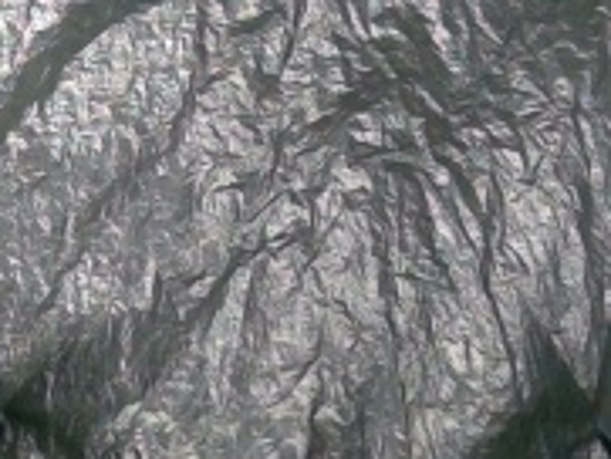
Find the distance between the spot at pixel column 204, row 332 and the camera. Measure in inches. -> 4
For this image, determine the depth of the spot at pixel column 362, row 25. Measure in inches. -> 5
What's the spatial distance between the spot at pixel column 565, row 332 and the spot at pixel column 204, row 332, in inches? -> 2
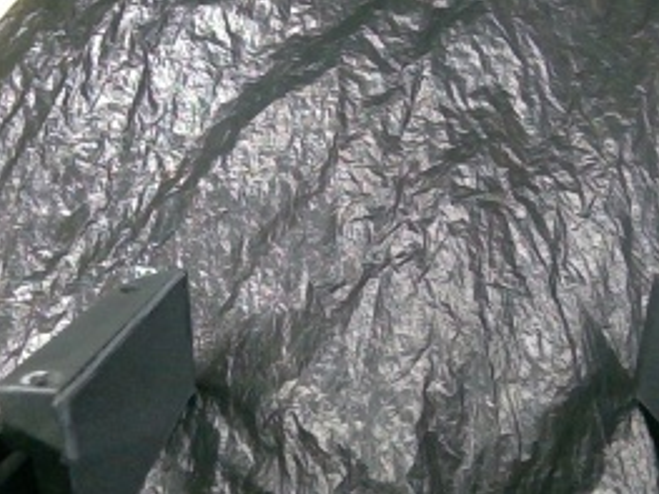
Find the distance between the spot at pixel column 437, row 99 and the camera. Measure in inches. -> 6
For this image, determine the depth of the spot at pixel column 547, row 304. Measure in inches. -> 4
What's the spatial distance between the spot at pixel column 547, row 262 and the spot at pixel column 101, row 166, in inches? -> 4
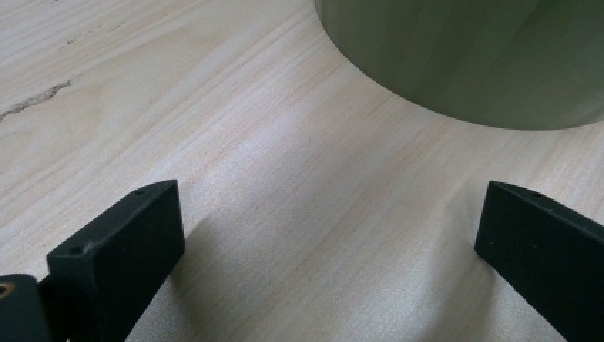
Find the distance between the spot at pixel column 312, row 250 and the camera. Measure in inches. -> 4
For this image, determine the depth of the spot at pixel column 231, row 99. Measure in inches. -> 5
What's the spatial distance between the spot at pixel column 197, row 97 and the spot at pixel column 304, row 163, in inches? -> 2
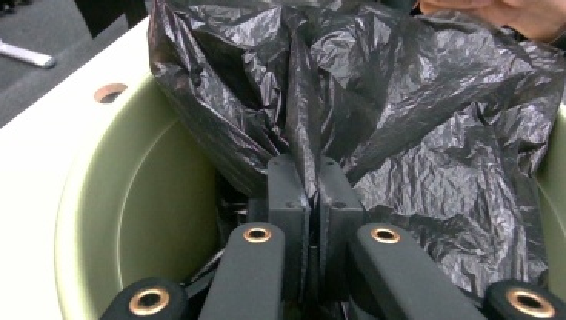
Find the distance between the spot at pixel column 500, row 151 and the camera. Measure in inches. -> 5
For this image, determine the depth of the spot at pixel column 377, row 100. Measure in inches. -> 6
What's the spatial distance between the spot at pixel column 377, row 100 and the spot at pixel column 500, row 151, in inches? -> 2
